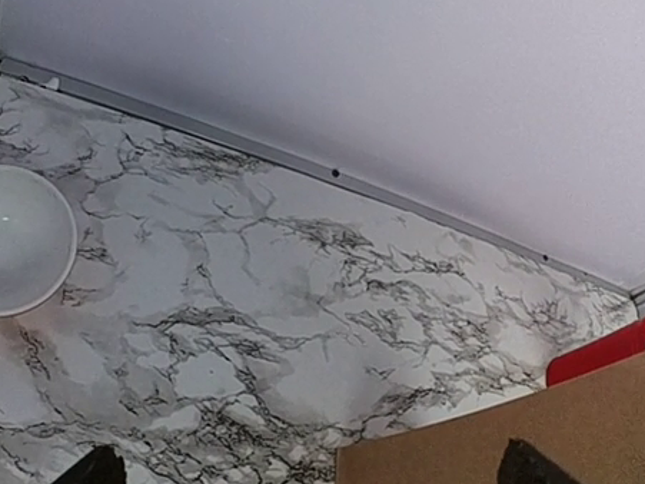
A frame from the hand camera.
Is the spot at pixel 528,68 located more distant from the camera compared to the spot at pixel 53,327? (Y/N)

Y

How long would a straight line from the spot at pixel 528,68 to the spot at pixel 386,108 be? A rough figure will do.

Around 161 mm

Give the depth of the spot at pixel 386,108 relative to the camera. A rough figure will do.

Around 507 mm

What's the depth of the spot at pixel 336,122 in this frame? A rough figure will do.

Around 526 mm

